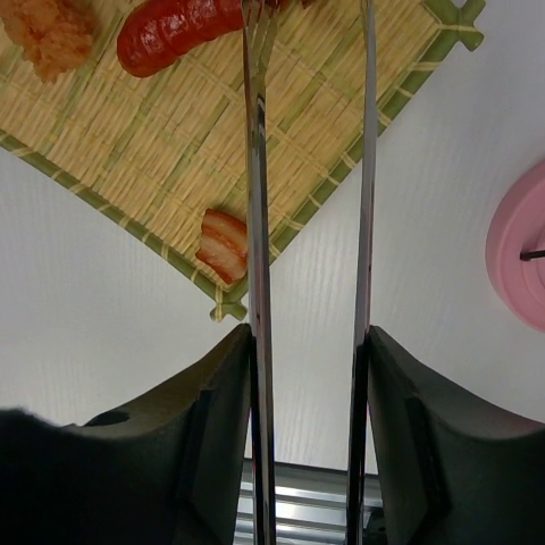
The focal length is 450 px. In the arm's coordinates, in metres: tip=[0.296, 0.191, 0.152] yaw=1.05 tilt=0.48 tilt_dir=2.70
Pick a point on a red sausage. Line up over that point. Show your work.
Red sausage: at (164, 28)
Where the gripper would land: (321, 222)
Error right in the image ≈ -0.074 m
Error up in the image ≈ 0.106 m
Image right, in the arm's axes = (cos(yaw), sin(yaw)) = (cos(1.05), sin(1.05)) = (0.498, 0.867)
Image up, in the arm's axes = (-sin(yaw), cos(yaw)) = (-0.867, 0.498)
Move = error right * image right + error up * image up = -0.074 * (0.498, 0.867) + 0.106 * (-0.867, 0.498) = (-0.129, -0.011) m
Target = tip + move = (0.296, 0.191) + (-0.129, -0.011) = (0.167, 0.180) m
Length of the move = sqrt((-0.129)^2 + (-0.011)^2) = 0.129 m
Lined up before moving (within 0.02 m)? 0.129 >= 0.02, so no
